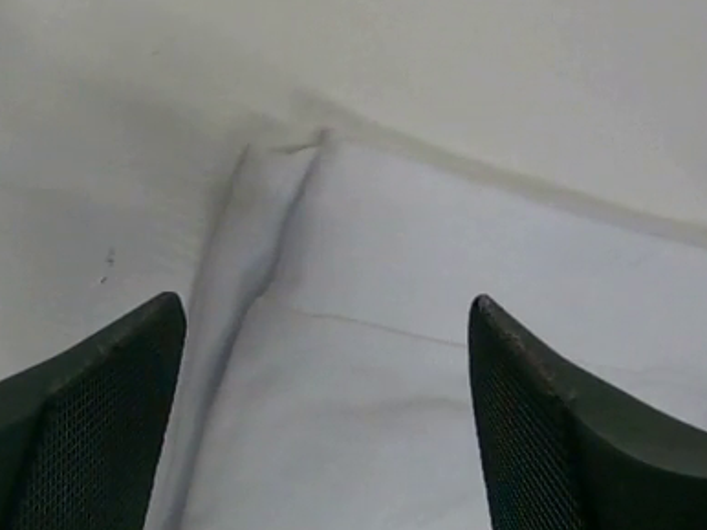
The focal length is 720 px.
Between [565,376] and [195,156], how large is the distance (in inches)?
6.18

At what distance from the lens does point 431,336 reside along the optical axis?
0.299 m

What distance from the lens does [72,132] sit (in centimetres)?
20.8

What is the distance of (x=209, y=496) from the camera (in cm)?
27.3

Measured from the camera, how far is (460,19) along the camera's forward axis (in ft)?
0.843

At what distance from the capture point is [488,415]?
0.426 ft

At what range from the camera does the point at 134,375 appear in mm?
120

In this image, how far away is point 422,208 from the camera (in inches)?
10.88

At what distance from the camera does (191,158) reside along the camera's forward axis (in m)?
0.228

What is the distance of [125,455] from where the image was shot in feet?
0.381

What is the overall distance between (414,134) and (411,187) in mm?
20

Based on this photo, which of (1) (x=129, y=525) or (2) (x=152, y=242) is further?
(2) (x=152, y=242)

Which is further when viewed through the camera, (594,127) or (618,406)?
(594,127)

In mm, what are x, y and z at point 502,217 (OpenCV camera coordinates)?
(61, -20, 296)

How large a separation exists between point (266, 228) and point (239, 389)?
6.1 centimetres

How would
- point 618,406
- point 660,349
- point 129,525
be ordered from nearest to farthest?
1. point 618,406
2. point 129,525
3. point 660,349

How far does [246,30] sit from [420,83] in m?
0.069

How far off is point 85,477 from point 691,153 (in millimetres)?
323

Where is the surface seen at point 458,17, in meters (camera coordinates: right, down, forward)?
(0.038, -0.090, 0.256)

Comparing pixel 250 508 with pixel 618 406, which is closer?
pixel 618 406

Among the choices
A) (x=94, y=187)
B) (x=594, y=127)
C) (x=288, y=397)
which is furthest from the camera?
(x=594, y=127)

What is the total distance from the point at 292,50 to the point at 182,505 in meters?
0.168

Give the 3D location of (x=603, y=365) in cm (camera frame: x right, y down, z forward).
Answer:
(12.3, 4.9, 35.8)
